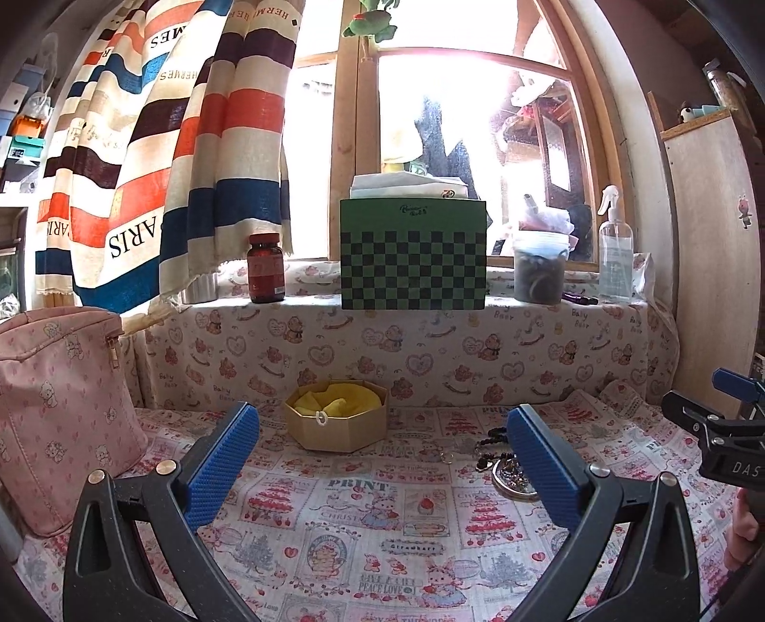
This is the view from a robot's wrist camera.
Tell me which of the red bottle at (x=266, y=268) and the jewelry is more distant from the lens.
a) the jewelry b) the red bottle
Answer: b) the red bottle
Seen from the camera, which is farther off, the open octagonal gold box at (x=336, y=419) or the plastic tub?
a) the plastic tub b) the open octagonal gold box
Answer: a) the plastic tub
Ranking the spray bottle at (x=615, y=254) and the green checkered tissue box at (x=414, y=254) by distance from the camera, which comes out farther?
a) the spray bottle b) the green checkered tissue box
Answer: a) the spray bottle
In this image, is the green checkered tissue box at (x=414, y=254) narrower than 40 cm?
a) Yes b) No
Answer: a) Yes
